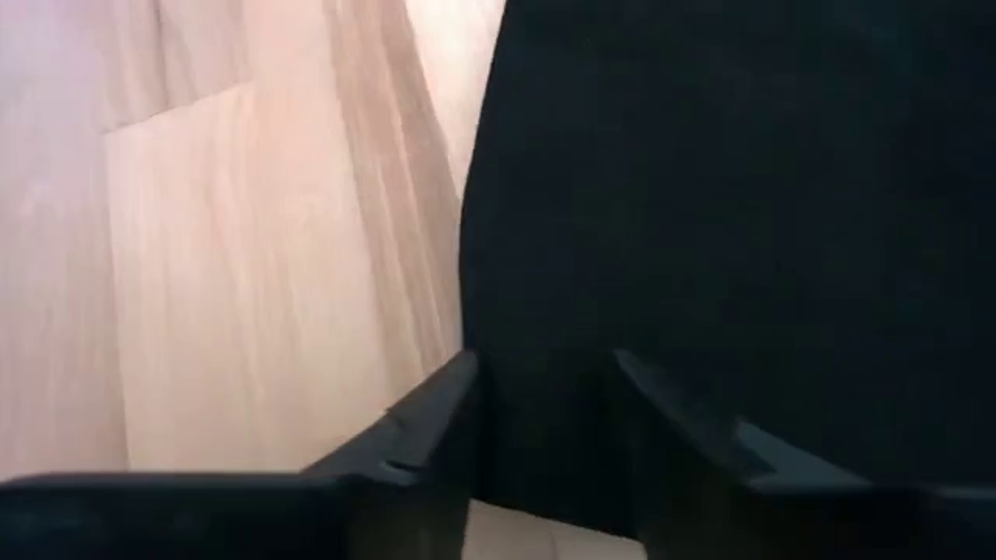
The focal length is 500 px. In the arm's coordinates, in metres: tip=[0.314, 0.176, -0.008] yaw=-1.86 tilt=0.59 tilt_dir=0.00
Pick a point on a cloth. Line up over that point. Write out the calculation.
Cloth: at (543, 311)
Where the gripper would land: (546, 370)
Offset right in the image ≈ -0.001 m
Offset up in the image ≈ 0.013 m
Image right, in the arm's axes = (cos(yaw), sin(yaw)) = (cos(-1.86), sin(-1.86)) = (-0.285, -0.958)
Image up, in the arm's axes = (-sin(yaw), cos(yaw)) = (0.958, -0.285)
Move = offset right × image right + offset up × image up = -0.001 × (-0.285, -0.958) + 0.013 × (0.958, -0.285) = (0.013, -0.003) m
Goal = tip + move = (0.314, 0.176) + (0.013, -0.003) = (0.327, 0.173) m
Length of the move = √(0.013² + (-0.003)²) = 0.013 m
Already lined up (within 0.02 m)? 0.013 < 0.02, so yes
